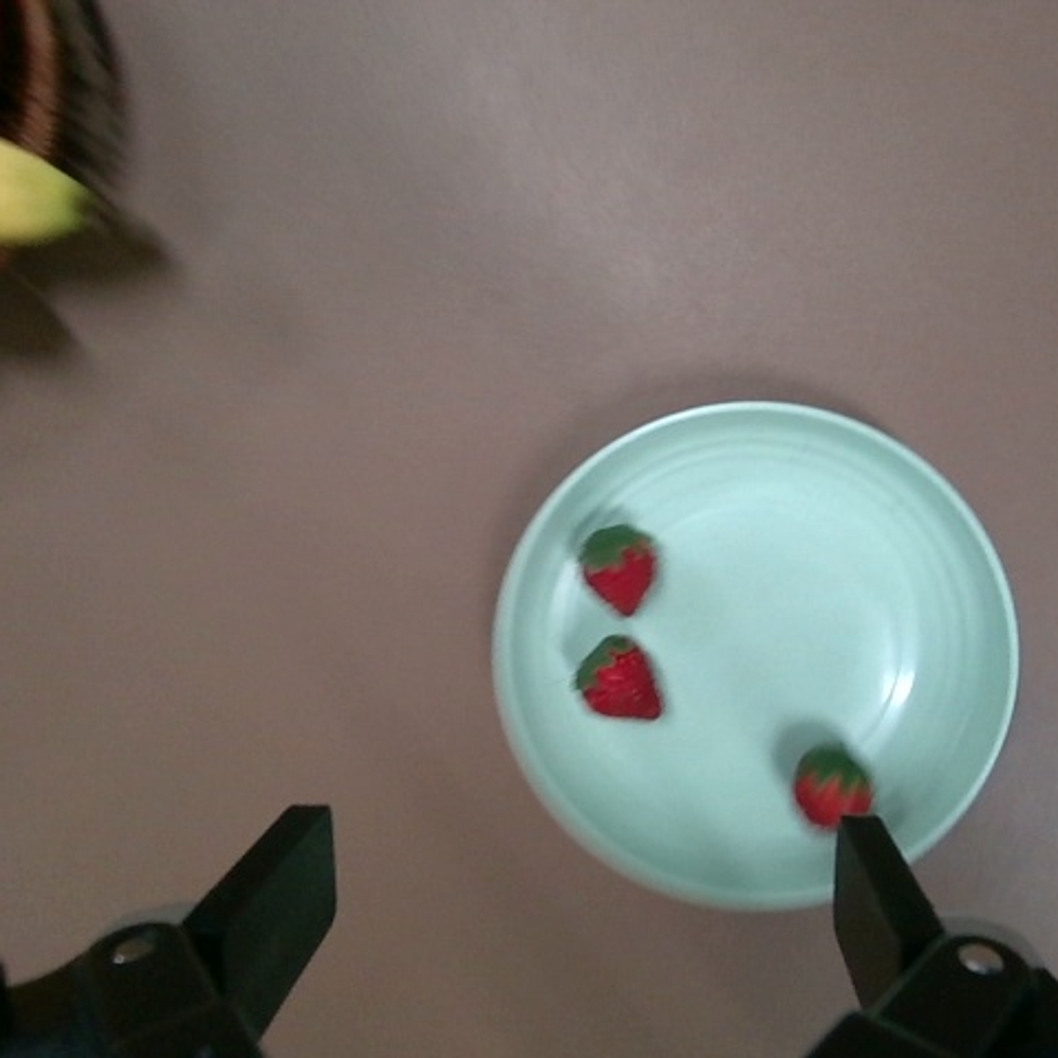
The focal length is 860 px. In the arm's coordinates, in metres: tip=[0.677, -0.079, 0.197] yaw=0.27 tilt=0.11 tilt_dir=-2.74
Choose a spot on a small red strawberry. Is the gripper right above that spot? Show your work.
Small red strawberry: at (616, 682)
Going straight down, the gripper lands at: (664, 640)
Error right in the picture ≈ -0.018 m
Error up in the picture ≈ -0.012 m
Picture right, in the arm's axes = (cos(yaw), sin(yaw)) = (cos(0.27), sin(0.27)) = (0.964, 0.267)
Picture up, in the arm's axes = (-sin(yaw), cos(yaw)) = (-0.267, 0.964)
Move = error right · picture right + error up · picture up = -0.018 · (0.964, 0.267) + (-0.012) · (-0.267, 0.964) = (-0.014, -0.016) m
Target = tip + move = (0.677, -0.079) + (-0.014, -0.016) = (0.663, -0.095) m
Distance to move = √((-0.014)² + (-0.016)²) = 0.021 m
Lined up (within 0.02 m)? 0.021 ≥ 0.02, so no
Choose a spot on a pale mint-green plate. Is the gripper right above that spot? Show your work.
Pale mint-green plate: at (825, 605)
Going straight down, the gripper lands at: (664, 640)
Error right in the picture ≈ 0.065 m
Error up in the picture ≈ 0.015 m
Picture right, in the arm's axes = (cos(yaw), sin(yaw)) = (cos(0.27), sin(0.27)) = (0.964, 0.267)
Picture up, in the arm's axes = (-sin(yaw), cos(yaw)) = (-0.267, 0.964)
Move = error right · picture right + error up · picture up = 0.065 · (0.964, 0.267) + 0.015 · (-0.267, 0.964) = (0.059, 0.032) m
Target = tip + move = (0.677, -0.079) + (0.059, 0.032) = (0.736, -0.047) m
Distance to move = √(0.059² + 0.032²) = 0.067 m
Lined up (within 0.02 m)? 0.067 ≥ 0.02, so no
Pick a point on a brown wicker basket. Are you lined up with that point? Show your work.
Brown wicker basket: at (18, 104)
Going straight down, the gripper lands at: (664, 640)
Error right in the picture ≈ -0.257 m
Error up in the picture ≈ 0.225 m
Picture right, in the arm's axes = (cos(yaw), sin(yaw)) = (cos(0.27), sin(0.27)) = (0.964, 0.267)
Picture up, in the arm's axes = (-sin(yaw), cos(yaw)) = (-0.267, 0.964)
Move = error right · picture right + error up · picture up = -0.257 · (0.964, 0.267) + 0.225 · (-0.267, 0.964) = (-0.308, 0.148) m
Target = tip + move = (0.677, -0.079) + (-0.308, 0.148) = (0.369, 0.069) m
Distance to move = √((-0.308)² + 0.148²) = 0.342 m
Lined up (within 0.02 m)? 0.342 ≥ 0.02, so no
